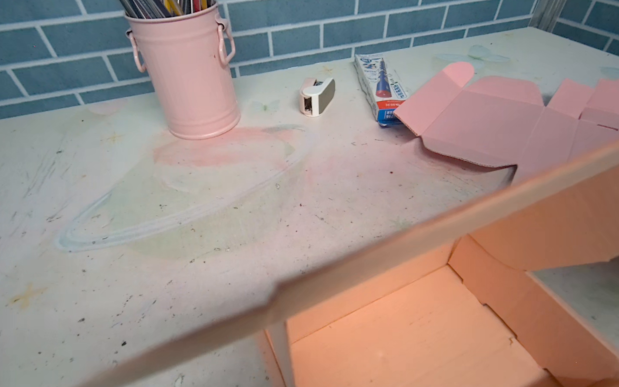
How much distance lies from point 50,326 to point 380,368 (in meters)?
0.23

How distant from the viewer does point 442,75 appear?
1.427 feet

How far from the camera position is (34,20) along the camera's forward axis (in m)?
0.43

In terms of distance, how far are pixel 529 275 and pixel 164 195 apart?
31.0 cm

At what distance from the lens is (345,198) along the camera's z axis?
0.28m

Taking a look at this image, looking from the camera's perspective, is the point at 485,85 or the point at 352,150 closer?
the point at 352,150

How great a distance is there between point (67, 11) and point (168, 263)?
407mm

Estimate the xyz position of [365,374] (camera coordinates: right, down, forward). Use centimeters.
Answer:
(3.4, 10.2, 16.4)

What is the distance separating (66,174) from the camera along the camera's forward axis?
0.34 meters

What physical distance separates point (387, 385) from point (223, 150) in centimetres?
28.9

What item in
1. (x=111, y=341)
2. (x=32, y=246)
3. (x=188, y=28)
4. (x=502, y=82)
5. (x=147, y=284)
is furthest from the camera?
(x=502, y=82)

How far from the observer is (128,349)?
18.4 cm

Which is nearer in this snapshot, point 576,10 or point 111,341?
point 111,341

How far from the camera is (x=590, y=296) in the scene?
7.82 inches

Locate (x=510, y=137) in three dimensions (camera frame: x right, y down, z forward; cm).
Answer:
(22.5, -5.6, 33.7)

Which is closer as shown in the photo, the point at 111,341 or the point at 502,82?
the point at 111,341

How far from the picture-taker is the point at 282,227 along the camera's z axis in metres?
0.26

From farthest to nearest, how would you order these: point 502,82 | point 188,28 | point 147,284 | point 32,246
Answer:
point 502,82, point 188,28, point 32,246, point 147,284

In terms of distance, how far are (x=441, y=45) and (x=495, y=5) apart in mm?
167

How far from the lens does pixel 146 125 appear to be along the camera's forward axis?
0.41m

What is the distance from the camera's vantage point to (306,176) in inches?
12.32

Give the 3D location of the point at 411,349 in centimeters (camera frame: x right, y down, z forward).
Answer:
(6.4, 9.2, 17.4)

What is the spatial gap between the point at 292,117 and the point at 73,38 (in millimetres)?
335
